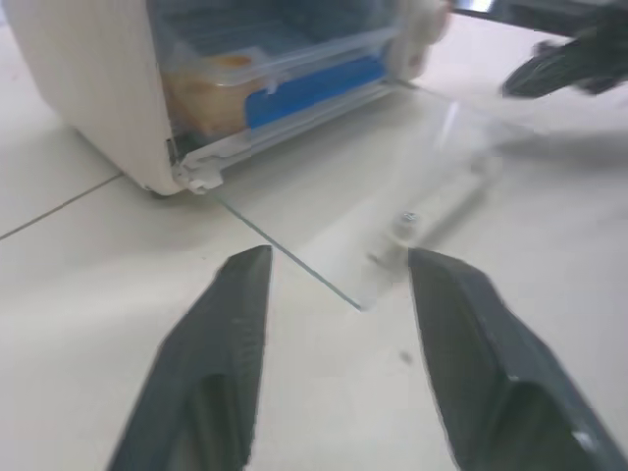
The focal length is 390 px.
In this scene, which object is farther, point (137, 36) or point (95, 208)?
point (95, 208)

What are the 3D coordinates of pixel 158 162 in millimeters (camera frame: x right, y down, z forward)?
(-89, -43, 220)

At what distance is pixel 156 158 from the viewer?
8.63 inches

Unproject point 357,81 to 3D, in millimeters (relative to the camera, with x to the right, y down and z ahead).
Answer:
(36, -128, 317)

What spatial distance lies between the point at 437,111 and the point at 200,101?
0.776 feet

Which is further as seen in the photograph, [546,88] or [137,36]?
[546,88]

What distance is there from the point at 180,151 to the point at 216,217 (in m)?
0.046

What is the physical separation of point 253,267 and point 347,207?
179 millimetres

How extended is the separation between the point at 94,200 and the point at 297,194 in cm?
13.4

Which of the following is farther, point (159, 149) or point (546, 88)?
point (546, 88)

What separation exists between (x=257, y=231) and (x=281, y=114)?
0.083 m

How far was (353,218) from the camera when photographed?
25.2 cm

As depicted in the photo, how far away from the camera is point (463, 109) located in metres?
0.373

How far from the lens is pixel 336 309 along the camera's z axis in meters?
0.203

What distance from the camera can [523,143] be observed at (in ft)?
1.081

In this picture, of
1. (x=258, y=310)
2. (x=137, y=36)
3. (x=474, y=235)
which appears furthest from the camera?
(x=474, y=235)

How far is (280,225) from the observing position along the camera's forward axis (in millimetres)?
246

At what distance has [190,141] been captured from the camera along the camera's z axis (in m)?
0.243

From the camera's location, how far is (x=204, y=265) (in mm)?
220

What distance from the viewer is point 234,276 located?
0.081m

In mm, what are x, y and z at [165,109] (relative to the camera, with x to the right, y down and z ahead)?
(-79, -68, 205)

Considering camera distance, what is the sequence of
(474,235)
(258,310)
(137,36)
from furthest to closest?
(474,235) > (137,36) > (258,310)

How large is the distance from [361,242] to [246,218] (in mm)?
75
